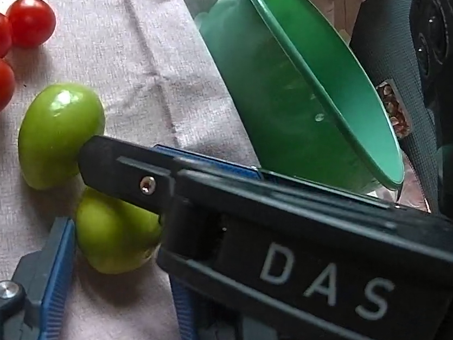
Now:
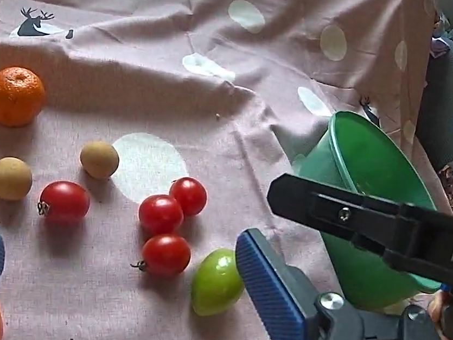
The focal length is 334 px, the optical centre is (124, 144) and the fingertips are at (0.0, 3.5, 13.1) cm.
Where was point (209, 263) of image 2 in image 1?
[41, 101]
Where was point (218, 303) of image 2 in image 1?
[56, 167]
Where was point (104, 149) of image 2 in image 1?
out of view
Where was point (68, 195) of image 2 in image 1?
out of view
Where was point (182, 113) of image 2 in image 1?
out of view
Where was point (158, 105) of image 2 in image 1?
out of view
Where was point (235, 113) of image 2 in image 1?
out of view
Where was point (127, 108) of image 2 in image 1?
out of view
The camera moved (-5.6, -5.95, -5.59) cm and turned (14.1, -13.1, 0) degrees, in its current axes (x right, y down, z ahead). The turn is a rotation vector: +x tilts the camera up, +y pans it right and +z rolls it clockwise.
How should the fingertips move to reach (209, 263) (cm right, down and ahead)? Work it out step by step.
Match in image 1: (41, 101)
Lens distortion: too large to triangulate
Depth ≈ 19.1 cm
Right of the camera ≈ 5.2 cm
Down from the camera ≈ 7.3 cm
From the fingertips = (right, down, depth) - fingertips = (5.2, 7.3, 19.1) - (0.0, 3.5, 13.1) = (5.2, 3.8, 6.0) cm
Would the fingertips close on that exact spot? no
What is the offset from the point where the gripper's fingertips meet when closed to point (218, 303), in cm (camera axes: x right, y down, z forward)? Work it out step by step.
Match in image 1: (56, 167)
Lens distortion: too large to triangulate
Depth ≈ 17.5 cm
Right of the camera ≈ 5.5 cm
Down from the camera ≈ 9.3 cm
From the fingertips = (right, down, depth) - fingertips = (5.5, 9.3, 17.5) - (0.0, 3.5, 13.1) = (5.5, 5.8, 4.4) cm
Would the fingertips close on that exact spot? no
